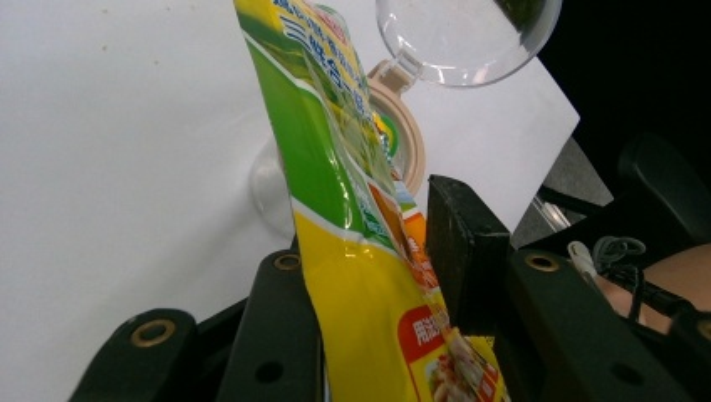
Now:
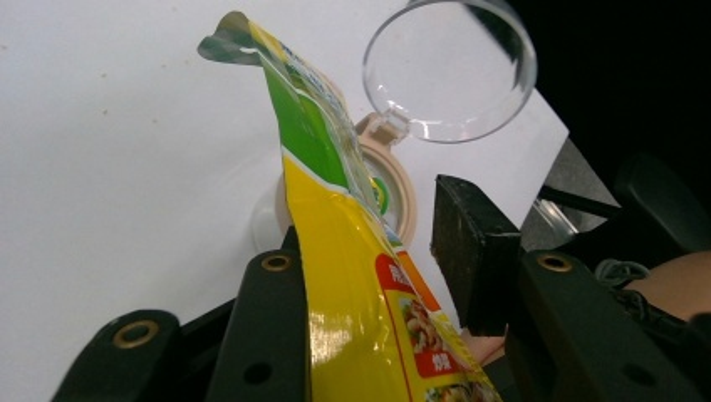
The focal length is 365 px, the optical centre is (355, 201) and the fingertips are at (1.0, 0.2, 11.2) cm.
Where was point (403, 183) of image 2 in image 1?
[412, 132]
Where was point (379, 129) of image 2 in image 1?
[390, 73]
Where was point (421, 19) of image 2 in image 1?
out of view
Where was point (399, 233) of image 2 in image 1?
[407, 179]
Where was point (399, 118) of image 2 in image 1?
[412, 59]
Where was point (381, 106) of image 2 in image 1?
[393, 43]
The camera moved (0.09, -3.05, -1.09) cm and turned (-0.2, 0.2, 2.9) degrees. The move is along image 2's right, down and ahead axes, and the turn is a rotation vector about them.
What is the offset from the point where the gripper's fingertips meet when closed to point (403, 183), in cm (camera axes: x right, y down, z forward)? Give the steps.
In image 1: (412, 132)
Lens distortion: small
With the camera's turn undone = (412, 132) rotated by (0.2, -0.2, -2.9) degrees = (407, 128)
Disparity in y = 128 - 183 = -55 px
Pixels from centre = 128 - 201 = -73 px
Depth = (focal length · move down - pixels from centre · move ahead) / disparity = (365 · (-3.05) - (-73) · (-1.09)) / (-55) = (-1113.25 - 79.57) / (-55) = -1192.82 / (-55) = 21.7 cm
Right of the camera = (x - centre x) · depth / focal length = (403 - 355) · 21.7 / 365 = 2.9 cm
Down from the camera = (y - centre y) · depth / focal length = (183 - 201) · 21.7 / 365 = -1.1 cm
Offset = (right, down, depth) - fingertips = (2.9, -1.1, 21.7) - (1.0, 0.2, 11.2) = (1.9, -1.3, 10.5) cm
Between the fingers? no
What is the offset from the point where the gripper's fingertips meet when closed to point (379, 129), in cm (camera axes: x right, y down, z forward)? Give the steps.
In image 1: (390, 73)
Lens distortion: small
With the camera's turn undone = (390, 73) rotated by (0.2, -0.2, -2.9) degrees = (382, 70)
Disparity in y = 70 - 129 = -59 px
Pixels from centre = 70 - 201 = -131 px
Depth = (focal length · move down - pixels from centre · move ahead) / disparity = (365 · (-3.05) - (-131) · (-1.09)) / (-59) = (-1113.25 - 142.79) / (-59) = -1256.04 / (-59) = 21.3 cm
Right of the camera = (x - centre x) · depth / focal length = (379 - 355) · 21.3 / 365 = 1.4 cm
Down from the camera = (y - centre y) · depth / focal length = (129 - 201) · 21.3 / 365 = -4.2 cm
Offset = (right, down, depth) - fingertips = (1.4, -4.2, 21.3) - (1.0, 0.2, 11.2) = (0.4, -4.4, 10.1) cm
Between the fingers? no
